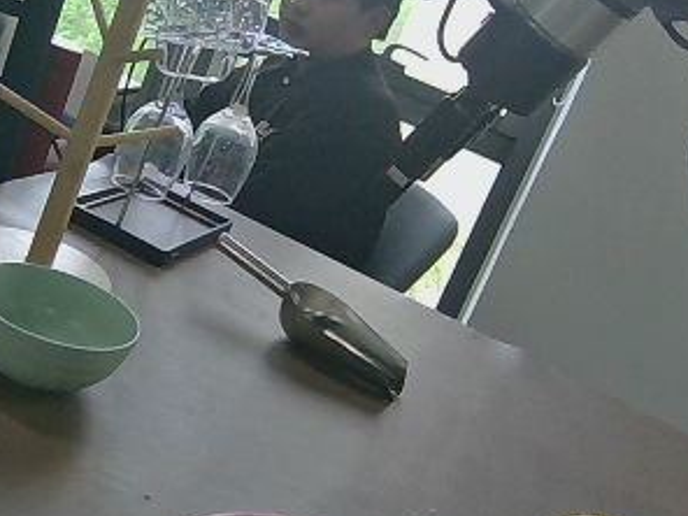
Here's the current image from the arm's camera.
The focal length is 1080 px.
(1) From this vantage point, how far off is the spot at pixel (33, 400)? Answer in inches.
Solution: 30.5 in
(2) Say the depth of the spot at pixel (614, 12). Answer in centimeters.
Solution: 79.9 cm
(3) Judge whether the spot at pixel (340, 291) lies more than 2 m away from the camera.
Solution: nope
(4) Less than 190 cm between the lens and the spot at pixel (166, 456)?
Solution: yep
